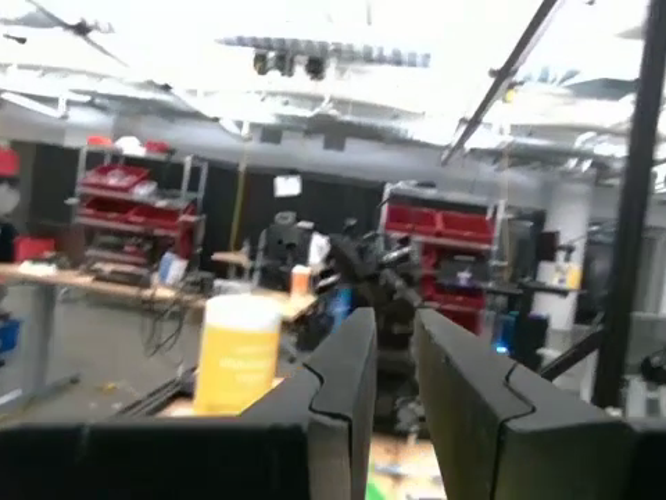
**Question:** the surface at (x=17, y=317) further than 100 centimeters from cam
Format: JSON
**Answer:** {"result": true}

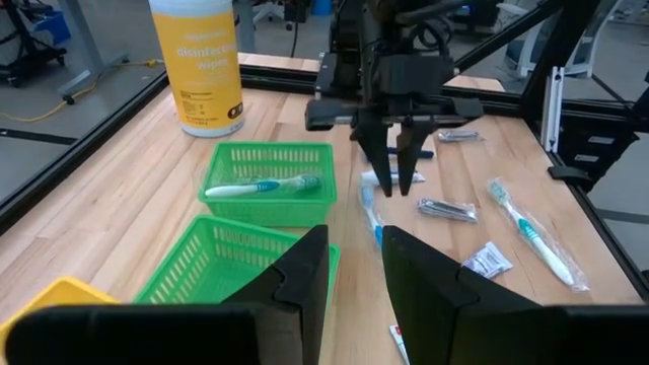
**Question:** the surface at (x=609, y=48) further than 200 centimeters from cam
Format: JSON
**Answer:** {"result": true}

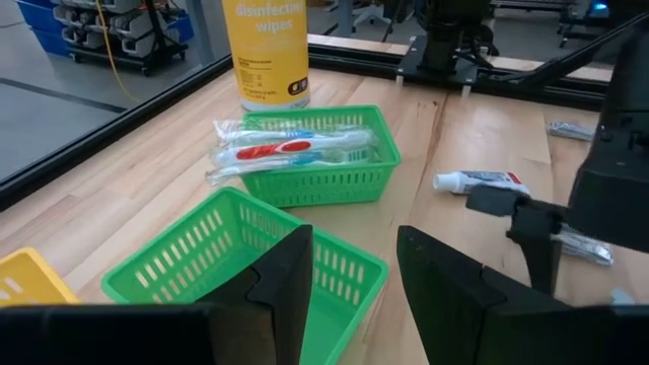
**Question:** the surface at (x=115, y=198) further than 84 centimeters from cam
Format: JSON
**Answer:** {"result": false}

